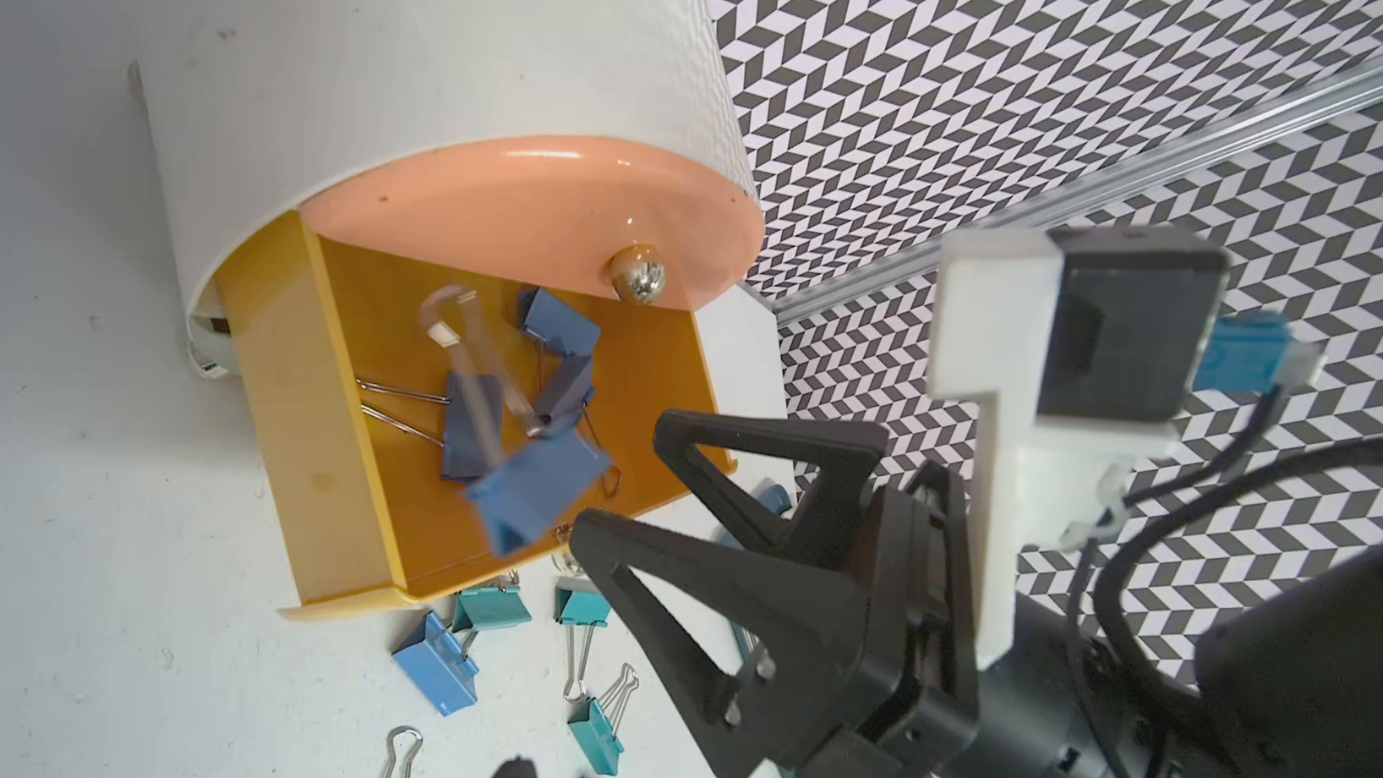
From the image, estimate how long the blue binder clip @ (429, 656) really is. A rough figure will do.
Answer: 2 inches
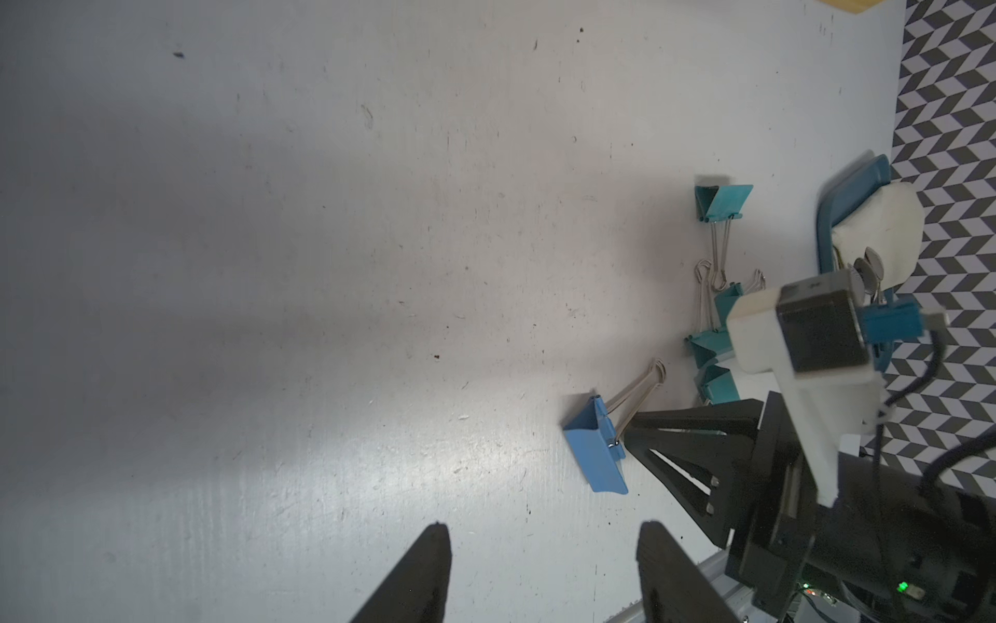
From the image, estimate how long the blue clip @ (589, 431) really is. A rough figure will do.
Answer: 2 inches
